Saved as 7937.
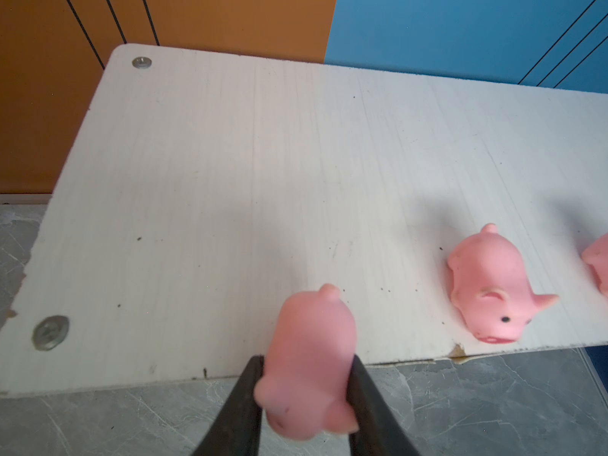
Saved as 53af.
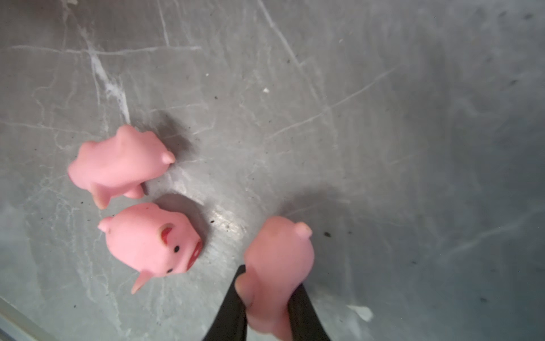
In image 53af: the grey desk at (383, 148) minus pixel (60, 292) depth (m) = -0.03
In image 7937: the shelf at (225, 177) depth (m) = 0.14
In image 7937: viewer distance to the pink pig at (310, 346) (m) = 0.08
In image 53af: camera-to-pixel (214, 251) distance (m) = 0.12
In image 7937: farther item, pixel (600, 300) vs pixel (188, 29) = pixel (188, 29)
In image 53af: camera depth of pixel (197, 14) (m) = 0.11
